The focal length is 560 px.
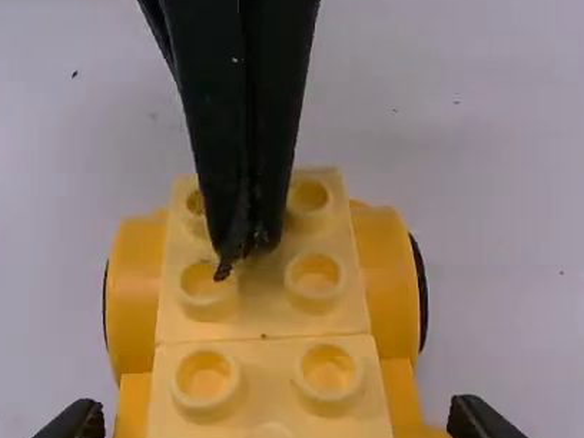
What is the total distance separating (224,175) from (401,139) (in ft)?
0.36

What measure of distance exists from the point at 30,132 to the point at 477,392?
0.15 meters

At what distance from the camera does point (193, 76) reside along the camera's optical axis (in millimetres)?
72

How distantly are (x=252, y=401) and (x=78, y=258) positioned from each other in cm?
8.6

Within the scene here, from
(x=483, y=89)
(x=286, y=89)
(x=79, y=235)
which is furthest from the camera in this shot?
(x=483, y=89)

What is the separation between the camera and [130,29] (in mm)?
222

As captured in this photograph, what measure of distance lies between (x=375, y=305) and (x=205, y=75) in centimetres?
4.7

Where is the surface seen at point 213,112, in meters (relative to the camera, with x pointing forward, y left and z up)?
(0.074, 0.010, 0.014)

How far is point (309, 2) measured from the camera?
2.85 inches

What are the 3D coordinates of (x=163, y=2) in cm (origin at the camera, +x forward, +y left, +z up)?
(7.0, 1.6, 2.7)

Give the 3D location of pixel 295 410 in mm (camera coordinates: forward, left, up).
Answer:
(74, 0, -25)

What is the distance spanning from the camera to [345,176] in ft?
0.54

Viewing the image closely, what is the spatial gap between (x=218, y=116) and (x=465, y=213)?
3.89 inches

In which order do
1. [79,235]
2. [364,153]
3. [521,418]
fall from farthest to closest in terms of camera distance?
[364,153]
[79,235]
[521,418]

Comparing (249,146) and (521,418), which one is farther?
(521,418)

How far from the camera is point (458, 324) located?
130 mm

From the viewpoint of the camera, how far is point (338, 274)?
8.7 centimetres

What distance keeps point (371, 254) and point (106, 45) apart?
0.531 ft

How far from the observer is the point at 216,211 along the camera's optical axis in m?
0.08

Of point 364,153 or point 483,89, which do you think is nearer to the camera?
point 364,153

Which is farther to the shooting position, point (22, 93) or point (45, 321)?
point (22, 93)

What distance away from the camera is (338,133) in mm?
177

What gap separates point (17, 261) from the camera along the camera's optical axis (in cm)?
14.3
